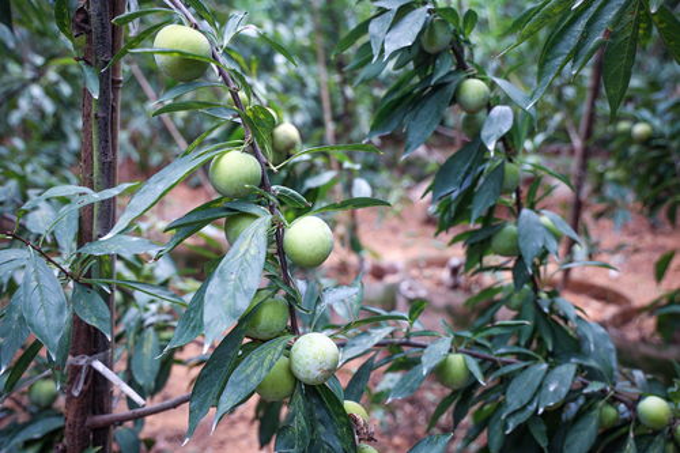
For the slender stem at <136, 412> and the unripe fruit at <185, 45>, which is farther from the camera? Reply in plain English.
When the slender stem at <136, 412> and the unripe fruit at <185, 45> are compared by camera distance, the farther is the slender stem.
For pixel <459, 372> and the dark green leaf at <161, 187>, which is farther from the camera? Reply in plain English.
When pixel <459, 372> and the dark green leaf at <161, 187> are compared by camera distance, the farther is pixel <459, 372>.
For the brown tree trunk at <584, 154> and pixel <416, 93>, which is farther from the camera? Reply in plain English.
When the brown tree trunk at <584, 154> and pixel <416, 93> are compared by camera distance, the farther is the brown tree trunk at <584, 154>.
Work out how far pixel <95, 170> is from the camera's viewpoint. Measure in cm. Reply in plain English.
The depth of pixel <95, 170> is 58.7cm.
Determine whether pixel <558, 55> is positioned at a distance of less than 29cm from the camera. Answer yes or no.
no
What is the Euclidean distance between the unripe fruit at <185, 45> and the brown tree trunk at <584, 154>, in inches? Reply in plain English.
Going straight from the unripe fruit at <185, 45> to the brown tree trunk at <584, 154> covers 35.8in.
